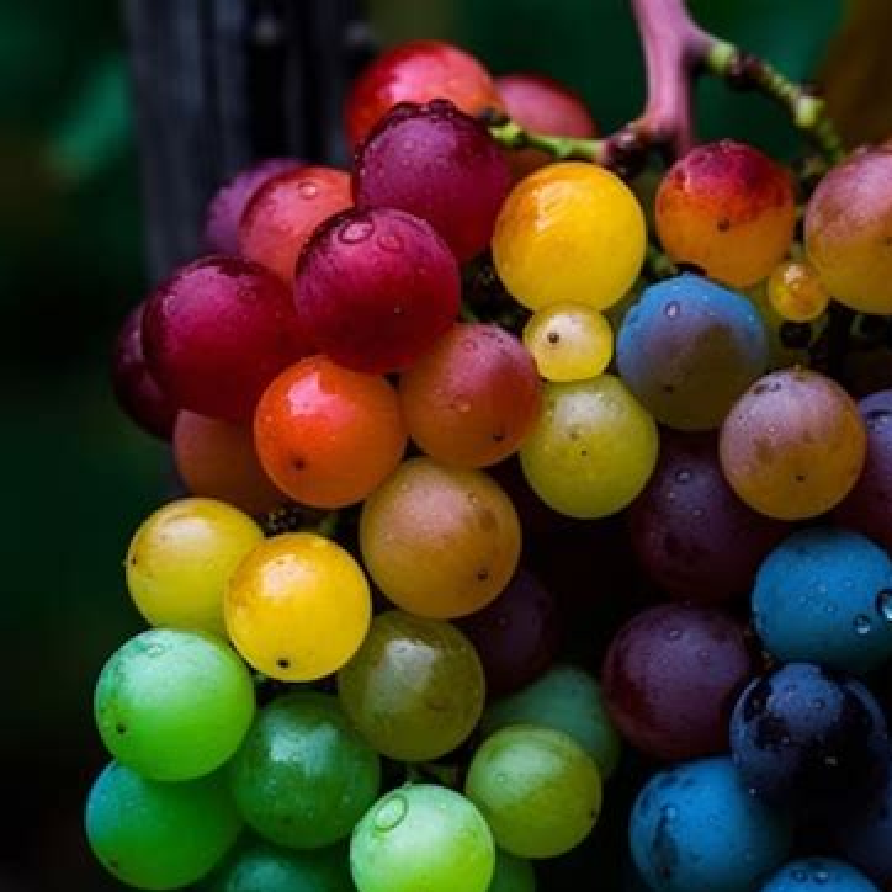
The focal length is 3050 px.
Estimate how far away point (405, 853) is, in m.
0.341
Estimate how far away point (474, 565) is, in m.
0.343
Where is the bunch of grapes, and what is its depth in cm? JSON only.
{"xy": [531, 664], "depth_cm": 36.0}
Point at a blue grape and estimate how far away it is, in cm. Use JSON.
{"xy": [705, 836], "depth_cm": 34.7}
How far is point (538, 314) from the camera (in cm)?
35.6
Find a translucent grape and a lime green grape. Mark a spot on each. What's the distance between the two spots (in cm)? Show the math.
Translucent grape: pixel (375, 289), depth ≈ 33.6 cm
Lime green grape: pixel (173, 703), depth ≈ 34.1 cm
Difference across the image ≈ 5.1 cm
Depth difference = 34.1 - 33.6 = 0.5 cm
Distance = √(difference across the image² + depth difference²) = √(5.1² + 0.5²) = 5.1 cm
